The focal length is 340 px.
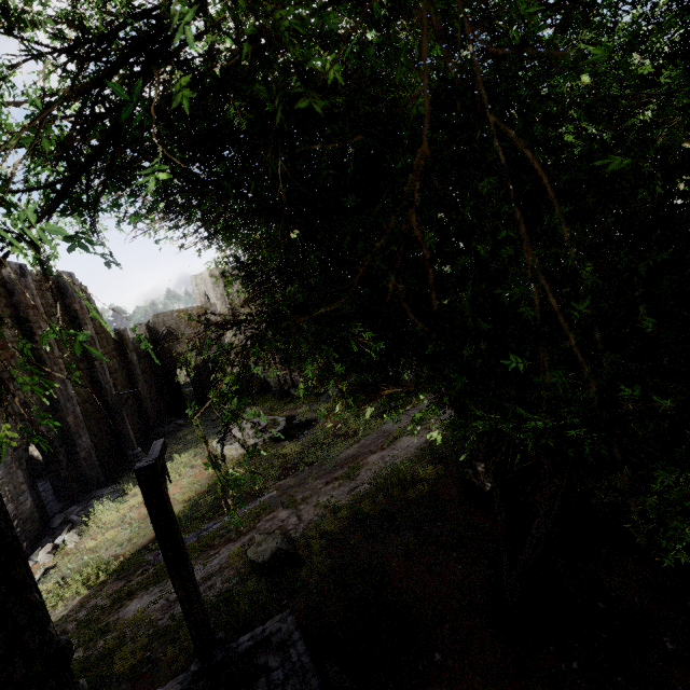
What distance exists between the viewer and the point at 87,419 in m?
20.0

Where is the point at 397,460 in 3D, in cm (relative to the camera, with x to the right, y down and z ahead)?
(212, 471, 1402)

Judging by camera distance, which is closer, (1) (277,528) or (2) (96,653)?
(2) (96,653)

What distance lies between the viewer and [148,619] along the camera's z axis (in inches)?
364

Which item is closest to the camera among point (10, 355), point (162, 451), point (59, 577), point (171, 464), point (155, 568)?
point (162, 451)

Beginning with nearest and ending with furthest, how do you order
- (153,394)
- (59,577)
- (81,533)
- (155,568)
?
(155,568) < (59,577) < (81,533) < (153,394)

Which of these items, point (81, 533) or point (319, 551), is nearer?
point (319, 551)

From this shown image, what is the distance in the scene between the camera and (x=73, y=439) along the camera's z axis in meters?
17.9

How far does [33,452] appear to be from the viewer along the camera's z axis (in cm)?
2169

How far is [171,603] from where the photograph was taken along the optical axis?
9.60 m

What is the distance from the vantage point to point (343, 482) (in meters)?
13.5

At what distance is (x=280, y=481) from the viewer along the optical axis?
14.7m

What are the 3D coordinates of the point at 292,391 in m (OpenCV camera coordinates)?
(-4.12, 3.69, 27.16)

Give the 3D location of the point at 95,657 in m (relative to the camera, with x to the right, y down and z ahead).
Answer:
(-6.19, 7.75, 8.56)

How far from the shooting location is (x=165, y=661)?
26.0ft

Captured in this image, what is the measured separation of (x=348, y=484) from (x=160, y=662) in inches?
281

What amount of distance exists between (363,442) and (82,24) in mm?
16023

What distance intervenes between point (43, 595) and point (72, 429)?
886 cm

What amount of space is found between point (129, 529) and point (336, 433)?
9541mm

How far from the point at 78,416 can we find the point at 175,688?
54.6ft

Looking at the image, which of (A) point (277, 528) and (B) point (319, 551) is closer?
(B) point (319, 551)

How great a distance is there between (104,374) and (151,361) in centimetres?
933

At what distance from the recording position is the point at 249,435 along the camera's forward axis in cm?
1933
